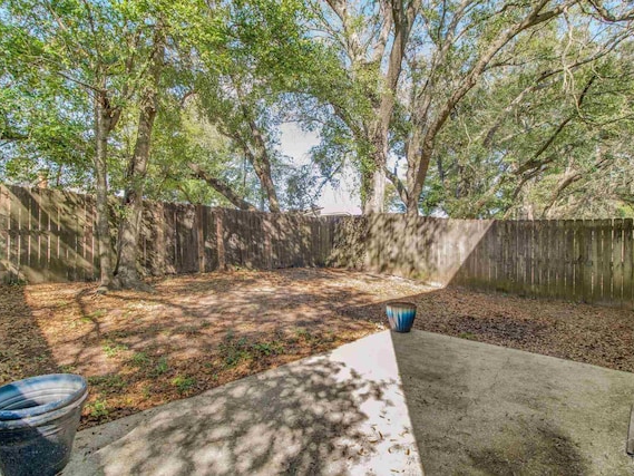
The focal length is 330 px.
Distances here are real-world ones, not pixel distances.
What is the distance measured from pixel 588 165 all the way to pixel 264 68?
456 inches

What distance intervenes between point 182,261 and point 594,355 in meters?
7.16

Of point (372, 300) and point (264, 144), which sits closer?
point (372, 300)

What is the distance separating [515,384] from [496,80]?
1023 cm

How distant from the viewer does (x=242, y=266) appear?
8.45m

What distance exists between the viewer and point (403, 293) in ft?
20.6

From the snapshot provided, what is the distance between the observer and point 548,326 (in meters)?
4.30

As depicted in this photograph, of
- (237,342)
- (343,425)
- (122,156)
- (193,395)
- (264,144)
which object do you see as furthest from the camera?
(264,144)

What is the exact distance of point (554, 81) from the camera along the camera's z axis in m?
8.32

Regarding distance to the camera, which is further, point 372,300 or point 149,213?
point 149,213

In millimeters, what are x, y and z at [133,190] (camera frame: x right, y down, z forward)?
(-3110, -813, 5655)

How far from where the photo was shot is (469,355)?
127 inches

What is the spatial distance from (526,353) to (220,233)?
265 inches

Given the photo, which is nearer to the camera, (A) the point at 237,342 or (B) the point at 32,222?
(A) the point at 237,342

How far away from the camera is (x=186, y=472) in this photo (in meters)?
1.63

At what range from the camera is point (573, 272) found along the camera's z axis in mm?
5545

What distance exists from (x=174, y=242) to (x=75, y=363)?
15.3 ft

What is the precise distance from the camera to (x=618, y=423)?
200 centimetres

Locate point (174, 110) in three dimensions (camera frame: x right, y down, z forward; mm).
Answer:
(-3006, -2685, 7028)

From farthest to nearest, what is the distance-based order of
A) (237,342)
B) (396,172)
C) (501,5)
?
1. (396,172)
2. (501,5)
3. (237,342)

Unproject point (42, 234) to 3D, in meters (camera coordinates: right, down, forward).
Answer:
(-4.56, -0.06, 5.59)

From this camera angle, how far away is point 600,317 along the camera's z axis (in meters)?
4.67

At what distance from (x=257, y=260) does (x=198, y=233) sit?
1.72 meters
